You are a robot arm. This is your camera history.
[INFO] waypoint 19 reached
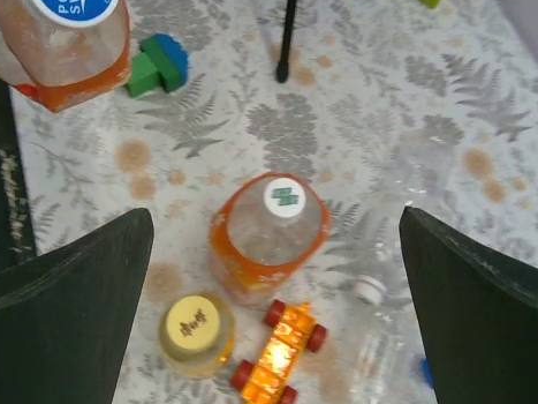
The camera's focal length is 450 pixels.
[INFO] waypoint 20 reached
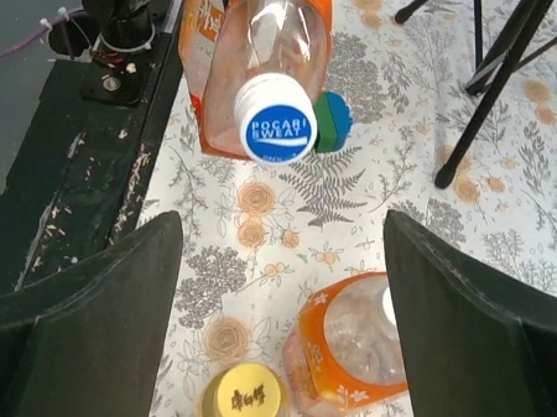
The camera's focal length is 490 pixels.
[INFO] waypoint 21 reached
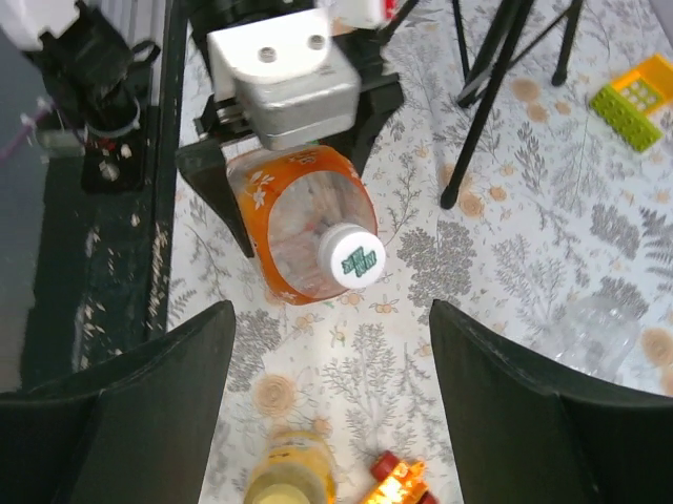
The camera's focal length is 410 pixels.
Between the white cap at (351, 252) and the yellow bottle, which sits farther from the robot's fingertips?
the yellow bottle
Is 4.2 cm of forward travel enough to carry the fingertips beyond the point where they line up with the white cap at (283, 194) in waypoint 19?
no
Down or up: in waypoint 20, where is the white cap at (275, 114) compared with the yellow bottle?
up
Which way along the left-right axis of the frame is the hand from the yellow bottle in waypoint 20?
right
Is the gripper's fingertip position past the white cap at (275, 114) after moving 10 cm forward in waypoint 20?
yes
